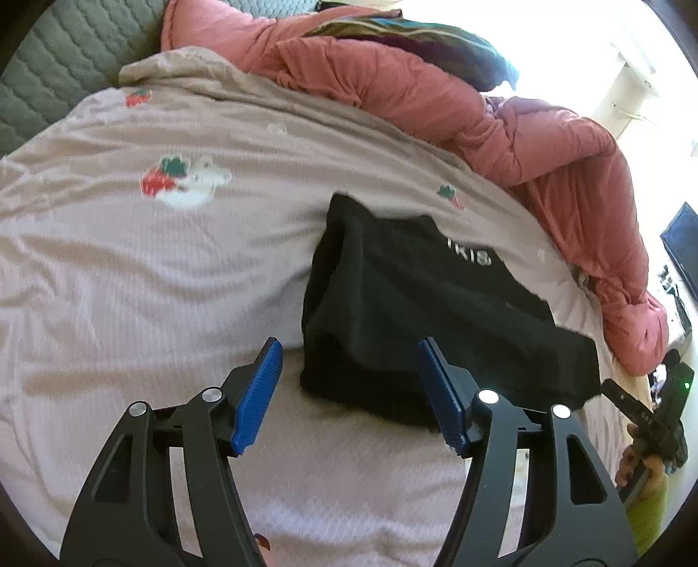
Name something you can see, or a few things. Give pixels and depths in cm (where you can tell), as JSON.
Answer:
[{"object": "pale pink bedsheet", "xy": [152, 284], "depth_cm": 15.4}, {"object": "striped cloth", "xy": [415, 39]}, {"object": "bunched red-pink duvet", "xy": [480, 117], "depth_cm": 45.2}, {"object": "small black garment", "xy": [418, 305]}]

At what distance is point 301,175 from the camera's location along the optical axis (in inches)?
11.83

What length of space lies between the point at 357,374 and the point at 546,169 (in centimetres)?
63.3

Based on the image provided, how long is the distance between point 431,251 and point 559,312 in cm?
34.3

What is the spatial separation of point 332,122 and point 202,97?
0.241 meters

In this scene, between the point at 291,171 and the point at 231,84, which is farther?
the point at 231,84

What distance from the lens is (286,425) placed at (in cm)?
13.8

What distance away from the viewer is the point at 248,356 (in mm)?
153

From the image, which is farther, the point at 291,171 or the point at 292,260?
the point at 291,171

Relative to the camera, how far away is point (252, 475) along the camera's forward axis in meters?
0.111

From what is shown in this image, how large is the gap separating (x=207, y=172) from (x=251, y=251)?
120 mm

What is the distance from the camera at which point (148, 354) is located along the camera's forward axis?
0.125 m

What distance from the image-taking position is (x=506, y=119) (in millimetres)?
458

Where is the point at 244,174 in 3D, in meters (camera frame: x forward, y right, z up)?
(0.265, -0.114, 0.114)

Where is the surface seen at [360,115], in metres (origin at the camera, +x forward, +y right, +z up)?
(0.432, 0.024, 0.300)

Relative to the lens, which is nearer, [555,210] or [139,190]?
[139,190]

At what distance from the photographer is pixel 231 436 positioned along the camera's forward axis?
0.198 ft

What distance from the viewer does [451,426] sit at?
71 millimetres
